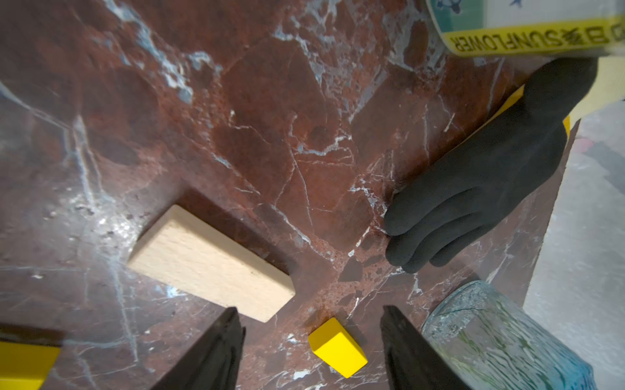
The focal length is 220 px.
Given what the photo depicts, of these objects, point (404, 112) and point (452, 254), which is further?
point (452, 254)

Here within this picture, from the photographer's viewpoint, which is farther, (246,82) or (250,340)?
(250,340)

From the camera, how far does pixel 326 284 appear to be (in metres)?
0.179

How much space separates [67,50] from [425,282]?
0.303m

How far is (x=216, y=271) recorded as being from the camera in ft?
0.377

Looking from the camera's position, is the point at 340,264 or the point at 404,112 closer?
the point at 404,112

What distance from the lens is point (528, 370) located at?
22.0 centimetres

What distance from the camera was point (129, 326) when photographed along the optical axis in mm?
126

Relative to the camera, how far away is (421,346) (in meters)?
0.069

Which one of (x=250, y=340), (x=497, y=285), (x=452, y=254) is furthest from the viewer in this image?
(x=497, y=285)

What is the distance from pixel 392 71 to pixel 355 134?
3.6 cm

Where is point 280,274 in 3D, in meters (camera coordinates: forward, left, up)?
(0.146, 0.021, -0.050)

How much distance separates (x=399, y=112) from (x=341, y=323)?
0.612 ft

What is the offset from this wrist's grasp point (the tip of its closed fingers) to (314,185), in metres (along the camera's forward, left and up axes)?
(0.037, -0.002, 0.055)

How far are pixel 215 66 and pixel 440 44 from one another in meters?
0.120

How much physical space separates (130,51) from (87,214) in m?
0.067

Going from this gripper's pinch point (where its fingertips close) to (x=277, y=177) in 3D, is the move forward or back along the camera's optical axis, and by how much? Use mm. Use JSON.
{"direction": "forward", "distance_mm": 25}

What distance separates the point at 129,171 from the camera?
3.67 inches

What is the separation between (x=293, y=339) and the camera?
0.639 ft

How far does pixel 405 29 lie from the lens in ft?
0.366

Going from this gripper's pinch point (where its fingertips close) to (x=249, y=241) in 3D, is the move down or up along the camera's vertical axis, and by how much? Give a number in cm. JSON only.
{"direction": "up", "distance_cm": 2.4}

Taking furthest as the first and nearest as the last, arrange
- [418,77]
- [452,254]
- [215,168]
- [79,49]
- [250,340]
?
[452,254] → [250,340] → [418,77] → [215,168] → [79,49]

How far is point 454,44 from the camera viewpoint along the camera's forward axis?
4.63 inches

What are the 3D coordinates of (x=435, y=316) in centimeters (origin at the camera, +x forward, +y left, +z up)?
(28.6, -16.2, -15.1)

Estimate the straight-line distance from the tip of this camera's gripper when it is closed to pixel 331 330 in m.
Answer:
0.119

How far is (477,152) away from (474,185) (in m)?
0.021

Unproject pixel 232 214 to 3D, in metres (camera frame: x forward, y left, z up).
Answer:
(0.121, 0.044, -0.011)
